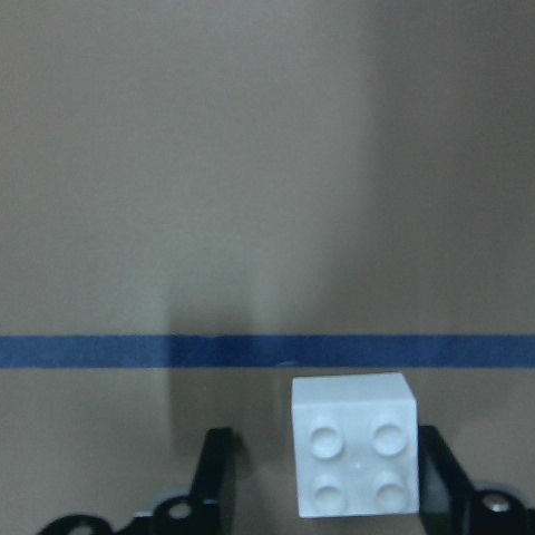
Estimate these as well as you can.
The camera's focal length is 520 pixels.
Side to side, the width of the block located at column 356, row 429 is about 0.032 meters.
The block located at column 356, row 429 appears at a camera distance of 0.137 meters.
